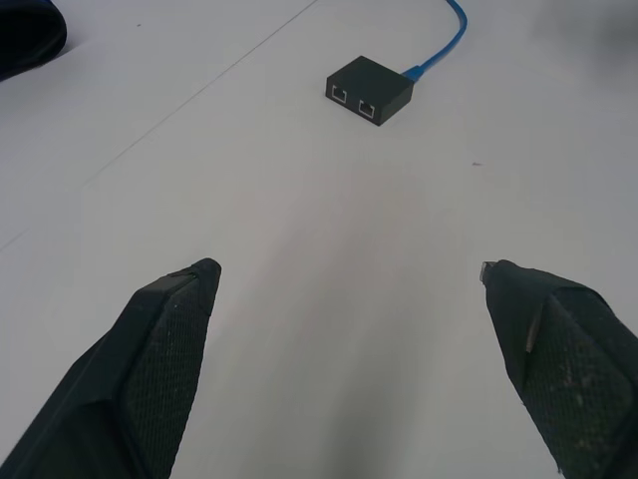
**quick q: point (277, 215) under 100 mm from the cam? Write 1 for yes and 0 for no.**
0

**Find the distance between point (432, 91) and the camera. (in mm)**
316 mm.

**If you measured from the camera, how much farther would point (349, 228) be than point (545, 345), in mm?**
165 mm.

